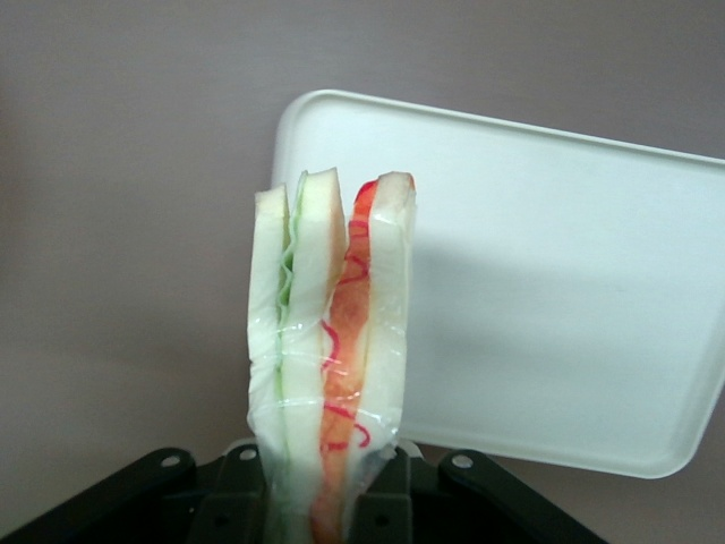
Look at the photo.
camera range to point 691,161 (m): 0.320
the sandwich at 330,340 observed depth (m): 0.109
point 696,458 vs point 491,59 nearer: point 491,59
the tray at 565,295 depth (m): 0.347
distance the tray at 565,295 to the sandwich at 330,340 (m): 0.291
